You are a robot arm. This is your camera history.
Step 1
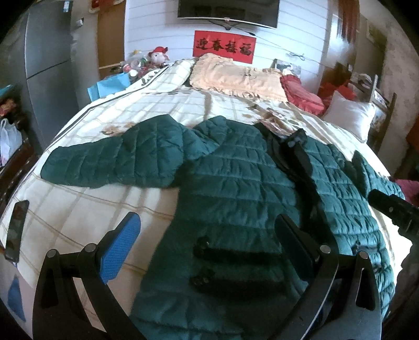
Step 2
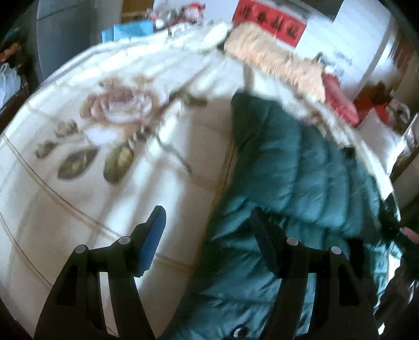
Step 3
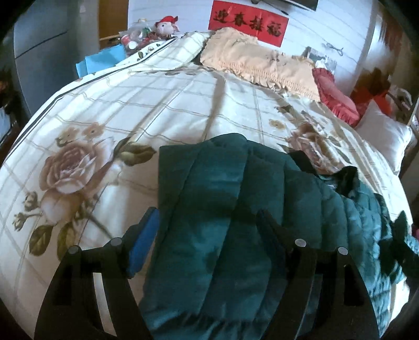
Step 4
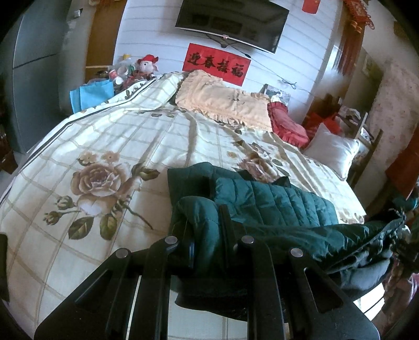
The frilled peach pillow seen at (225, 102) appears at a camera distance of ninety-four centimetres.
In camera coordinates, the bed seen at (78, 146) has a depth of thirty-eight centimetres.
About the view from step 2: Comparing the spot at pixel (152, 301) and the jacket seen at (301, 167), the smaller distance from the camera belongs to the spot at pixel (152, 301).
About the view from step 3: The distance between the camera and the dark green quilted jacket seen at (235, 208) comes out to fourteen centimetres.
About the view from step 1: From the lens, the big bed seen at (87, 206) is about twenty-three centimetres away.
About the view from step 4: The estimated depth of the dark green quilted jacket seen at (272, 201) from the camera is thirty-one centimetres.
